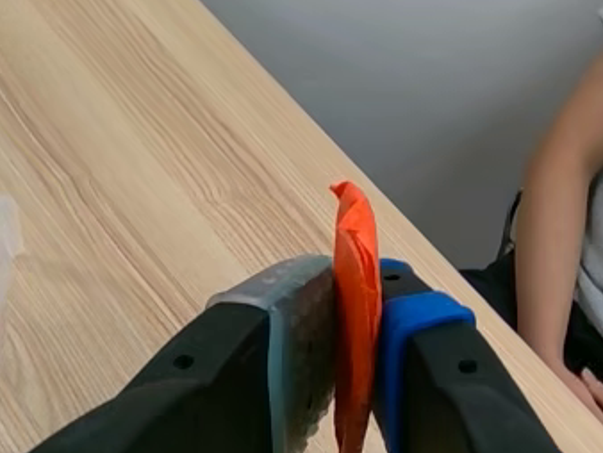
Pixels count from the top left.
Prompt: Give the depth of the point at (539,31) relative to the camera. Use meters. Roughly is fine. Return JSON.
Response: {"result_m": 0.90}

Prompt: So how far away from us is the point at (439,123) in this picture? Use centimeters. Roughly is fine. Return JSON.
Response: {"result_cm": 104}

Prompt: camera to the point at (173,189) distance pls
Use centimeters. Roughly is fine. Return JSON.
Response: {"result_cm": 57}

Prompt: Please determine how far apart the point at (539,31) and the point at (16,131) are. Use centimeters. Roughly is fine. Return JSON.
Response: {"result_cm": 64}

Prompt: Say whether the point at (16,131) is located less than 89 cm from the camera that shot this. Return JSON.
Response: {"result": true}

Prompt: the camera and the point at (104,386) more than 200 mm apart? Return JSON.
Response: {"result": true}

